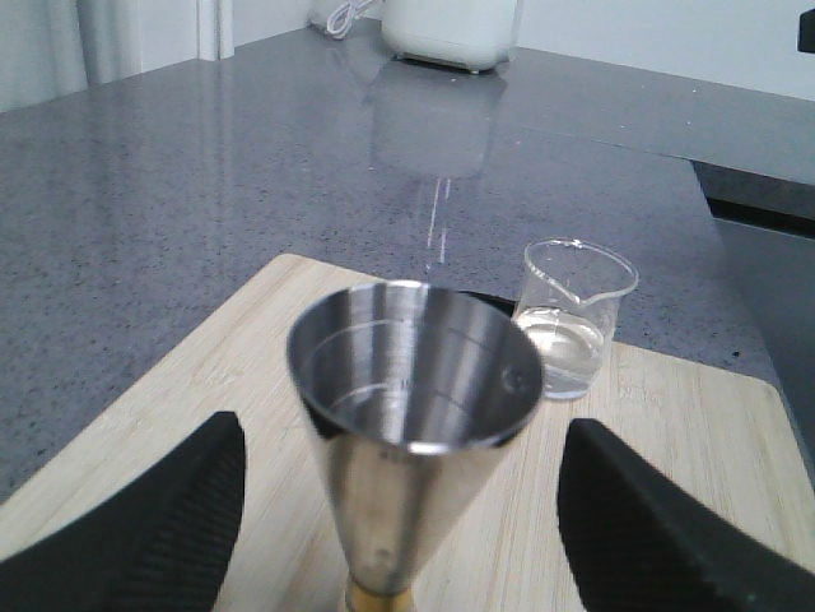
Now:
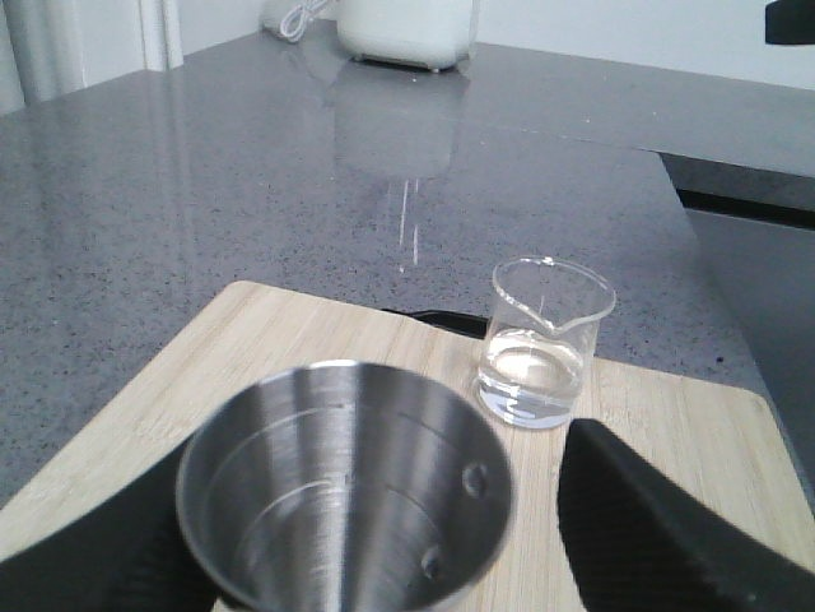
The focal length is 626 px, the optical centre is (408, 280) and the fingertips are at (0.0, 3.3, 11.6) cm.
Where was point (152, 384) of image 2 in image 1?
[209, 337]
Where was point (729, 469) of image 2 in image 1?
[736, 447]
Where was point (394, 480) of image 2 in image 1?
[441, 386]
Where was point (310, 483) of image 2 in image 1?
[376, 384]
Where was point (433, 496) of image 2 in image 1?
[473, 398]
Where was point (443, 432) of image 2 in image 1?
[485, 343]
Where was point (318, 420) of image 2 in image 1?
[386, 330]
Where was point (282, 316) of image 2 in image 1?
[324, 287]
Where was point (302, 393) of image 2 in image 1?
[378, 305]
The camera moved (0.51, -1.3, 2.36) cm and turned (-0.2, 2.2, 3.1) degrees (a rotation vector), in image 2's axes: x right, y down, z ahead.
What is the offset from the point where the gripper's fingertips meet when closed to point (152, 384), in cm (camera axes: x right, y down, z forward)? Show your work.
Same point in image 1: (209, 337)
Lens distortion: small
With the camera's turn undone = (209, 337) rotated by (0.2, -2.2, -3.1) degrees = (186, 347)
Disparity in y = 347 - 384 = -37 px
Pixels from centre = 347 - 280 = 67 px
Depth = (focal length · move down - pixels from centre · move ahead) / disparity = (626 · (-1.3) - 67 · 2.36) / (-37) = (-813.8 - 158.12) / (-37) = -971.92 / (-37) = 26.3 cm
Right of the camera = (x - centre x) · depth / focal length = (152 - 408) · 26.3 / 626 = -10.8 cm
Down from the camera = (y - centre y) · depth / focal length = (384 - 280) · 26.3 / 626 = 4.4 cm
Offset = (right, down, depth) - fingertips = (-10.8, 4.4, 26.3) - (0.0, 3.3, 11.6) = (-10.8, 1.1, 14.7) cm
Between the fingers? no
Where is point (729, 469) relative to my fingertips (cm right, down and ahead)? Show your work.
Same point in image 1: (736, 447)
Lens distortion: small
With the camera's turn undone = (736, 447) rotated by (0.2, -2.2, -3.1) degrees = (714, 425)
Disparity in y = 425 - 469 = -44 px
Pixels from centre = 425 - 280 = 145 px
Depth = (focal length · move down - pixels from centre · move ahead) / disparity = (626 · (-1.3) - 145 · 2.36) / (-44) = (-813.8 - 342.2) / (-44) = -1156 / (-44) = 26.3 cm
Right of the camera ≈ 13.3 cm
Down from the camera ≈ 7.9 cm
Offset = (right, down, depth) - fingertips = (13.3, 7.9, 26.3) - (0.0, 3.3, 11.6) = (13.3, 4.6, 14.7) cm
Between the fingers? no
